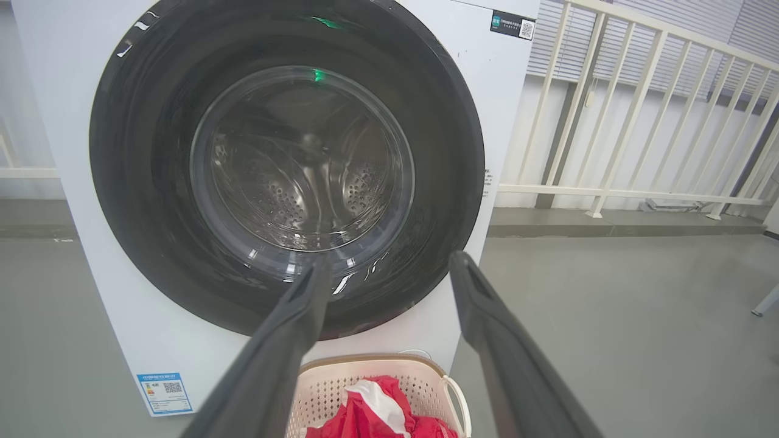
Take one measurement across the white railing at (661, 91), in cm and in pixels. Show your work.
Physical size ≈ 84.2 cm
Opposite edges: (634, 200), (678, 27)
Size in the image = √((678 − 634)² + (200 − 27)²) = 179 px
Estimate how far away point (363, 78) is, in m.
0.368
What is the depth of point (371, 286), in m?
0.484
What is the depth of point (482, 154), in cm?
39.9
